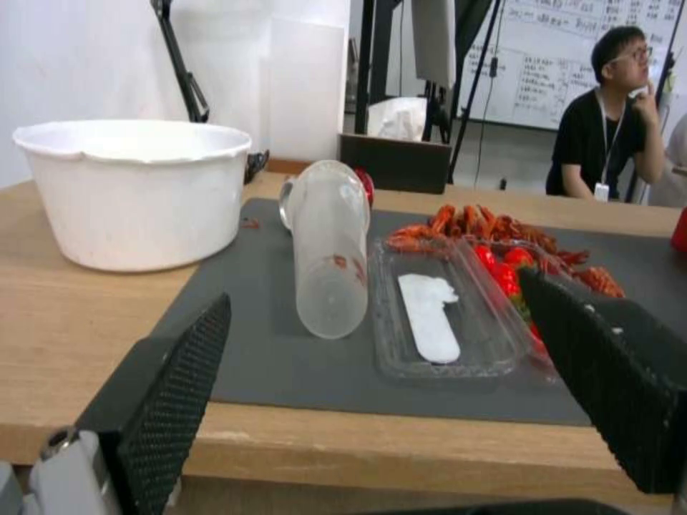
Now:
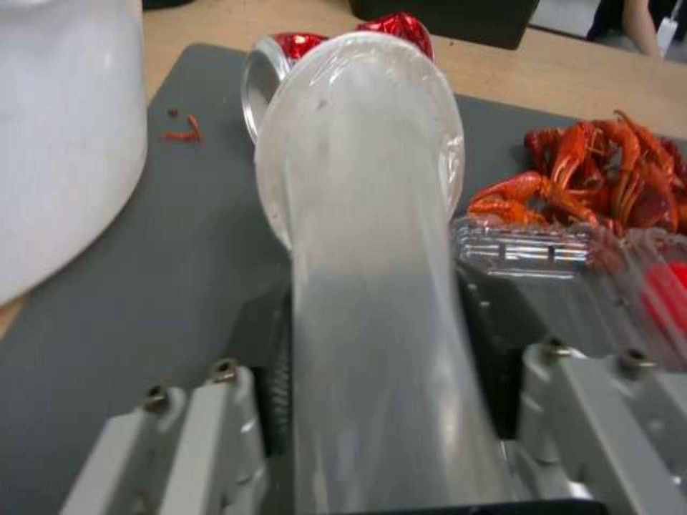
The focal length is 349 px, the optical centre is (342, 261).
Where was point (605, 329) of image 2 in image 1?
[442, 271]
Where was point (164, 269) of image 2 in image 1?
[249, 258]
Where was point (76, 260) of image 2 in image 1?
[215, 255]
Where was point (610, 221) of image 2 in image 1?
[452, 237]
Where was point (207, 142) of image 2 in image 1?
[263, 227]
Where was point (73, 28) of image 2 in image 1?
[235, 165]
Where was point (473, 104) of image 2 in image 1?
[405, 215]
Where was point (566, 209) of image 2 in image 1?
[433, 236]
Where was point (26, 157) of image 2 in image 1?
[216, 202]
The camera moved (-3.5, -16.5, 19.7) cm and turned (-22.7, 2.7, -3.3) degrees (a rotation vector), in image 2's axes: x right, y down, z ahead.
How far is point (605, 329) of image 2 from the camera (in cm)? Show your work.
In image 1: (442, 271)
Lens distortion: small, but non-square pixels can throw off triangulation
Depth ≈ 17.6 cm
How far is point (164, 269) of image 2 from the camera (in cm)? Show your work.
In image 1: (249, 258)
Lens distortion: small
Without the rotation = (249, 258) rotated by (22.7, -2.7, 3.3) degrees = (226, 104)
Parallax in y = 104 - 269 = -165 px
Pixels from centre = 104 - 261 = -157 px
Depth = (focal length * move down - pixels from centre * move ahead) / parallax = (349 * (-16.5) - (-157) * 19.7) / (-165) = (-5758.5 - (-3092.9)) / (-165) = -2665.6 / (-165) = 16.2 cm
